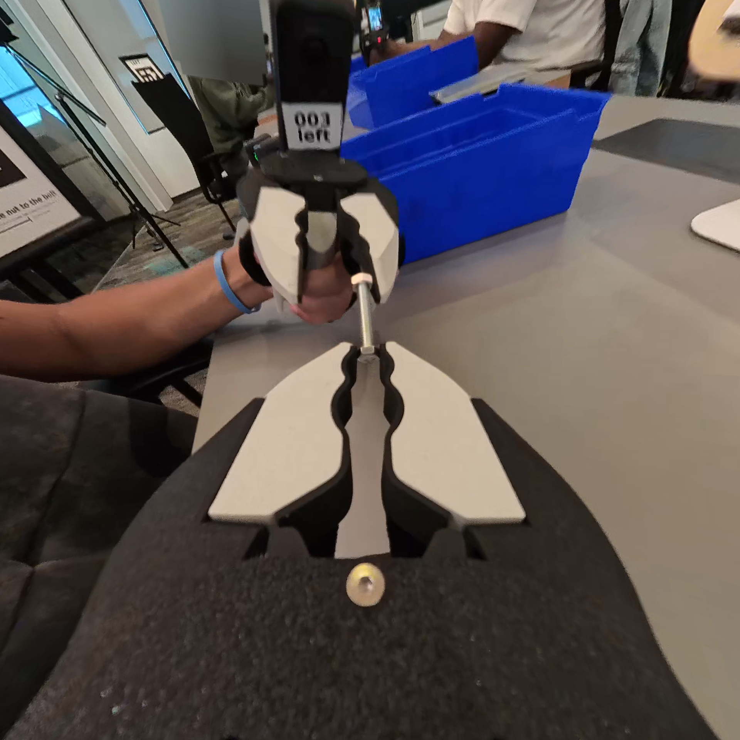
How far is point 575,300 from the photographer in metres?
0.268

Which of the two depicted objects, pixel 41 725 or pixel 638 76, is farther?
pixel 638 76

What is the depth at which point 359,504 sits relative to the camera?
0.656ft

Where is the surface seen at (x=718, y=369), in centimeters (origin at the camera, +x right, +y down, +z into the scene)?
(22.2, -0.1, 19.7)

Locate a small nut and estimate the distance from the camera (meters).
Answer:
(361, 277), 0.151 meters

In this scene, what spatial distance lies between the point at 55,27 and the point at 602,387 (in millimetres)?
5735

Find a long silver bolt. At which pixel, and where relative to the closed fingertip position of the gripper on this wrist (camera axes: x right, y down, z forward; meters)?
(365, 316), offset (-0.002, -0.016, 0.005)

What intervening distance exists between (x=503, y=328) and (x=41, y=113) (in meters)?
5.198

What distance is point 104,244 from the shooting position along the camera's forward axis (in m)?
3.402

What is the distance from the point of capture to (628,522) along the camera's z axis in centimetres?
15.8

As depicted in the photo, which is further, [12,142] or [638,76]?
[638,76]

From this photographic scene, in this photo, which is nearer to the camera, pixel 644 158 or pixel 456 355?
pixel 456 355

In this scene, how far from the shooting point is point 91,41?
3.366 meters

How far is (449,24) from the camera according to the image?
111.1 cm

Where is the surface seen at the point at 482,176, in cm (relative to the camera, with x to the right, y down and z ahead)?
(11.2, -19.3, 30.9)

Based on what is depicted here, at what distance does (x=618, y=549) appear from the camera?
153mm

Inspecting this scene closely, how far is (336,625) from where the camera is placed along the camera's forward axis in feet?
0.147

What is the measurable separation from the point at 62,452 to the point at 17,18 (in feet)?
17.490

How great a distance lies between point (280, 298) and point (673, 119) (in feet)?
2.099
